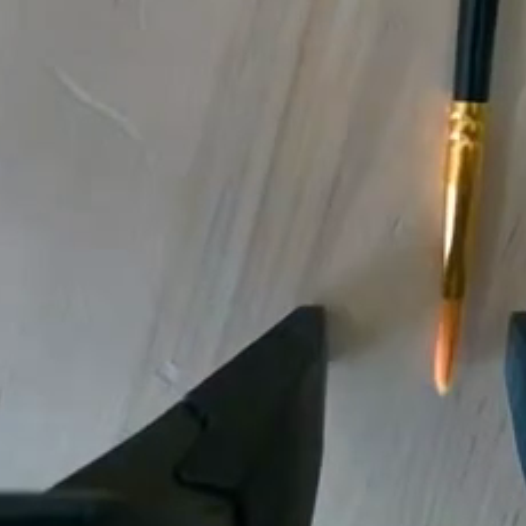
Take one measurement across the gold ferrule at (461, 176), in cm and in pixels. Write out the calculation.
True size ≈ 2.7 cm
Endpoints: (451, 299), (468, 103)
Apparent size = √((468 − 451)² + (299 − 103)²) = 197 px
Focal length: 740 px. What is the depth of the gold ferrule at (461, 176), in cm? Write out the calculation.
Distance from the camera = focal length × true size ÷ apparent size = 740 × 2.7 ÷ 197 = 10.1 cm
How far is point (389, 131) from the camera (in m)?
0.10
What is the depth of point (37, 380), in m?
0.10
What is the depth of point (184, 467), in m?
0.06
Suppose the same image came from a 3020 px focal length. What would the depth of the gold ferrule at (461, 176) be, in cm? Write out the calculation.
Distance from the camera = focal length × true size ÷ apparent size = 3020 × 2.7 ÷ 197 = 41.4 cm
